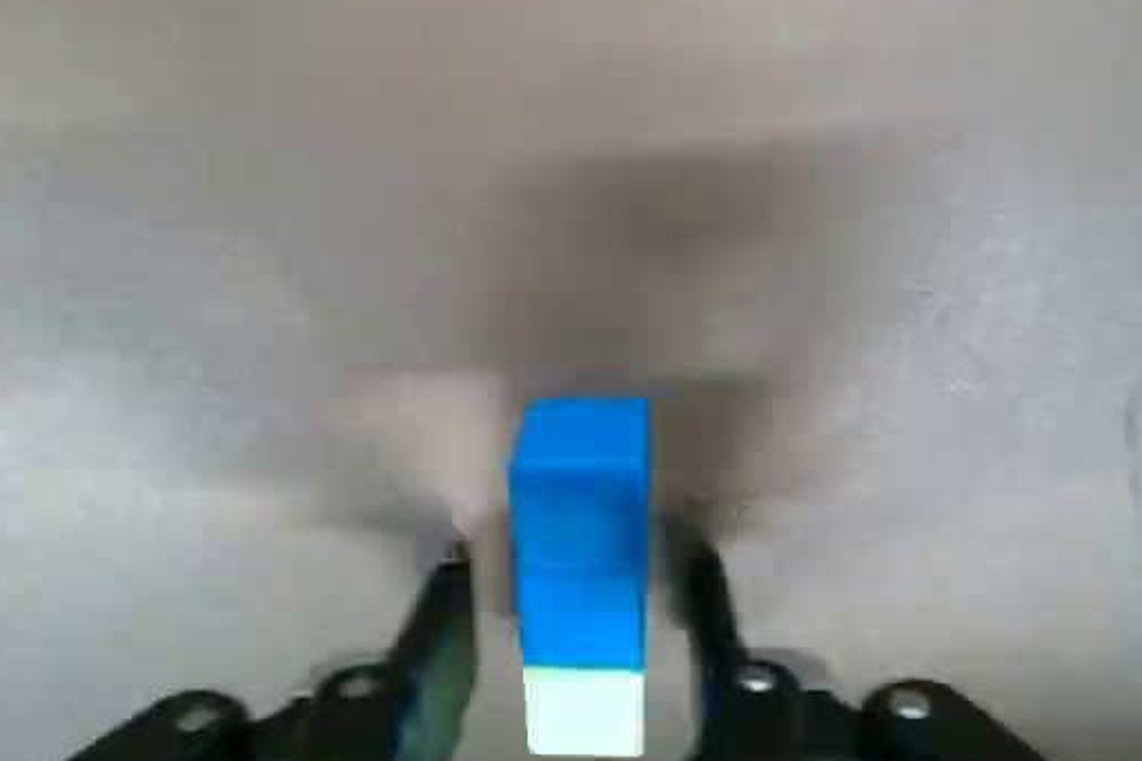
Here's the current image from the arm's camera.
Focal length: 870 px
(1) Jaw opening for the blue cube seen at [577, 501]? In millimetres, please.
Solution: 20 millimetres
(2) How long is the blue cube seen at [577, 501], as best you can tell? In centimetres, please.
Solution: 5.8 centimetres
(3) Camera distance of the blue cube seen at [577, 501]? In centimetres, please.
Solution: 12.1 centimetres
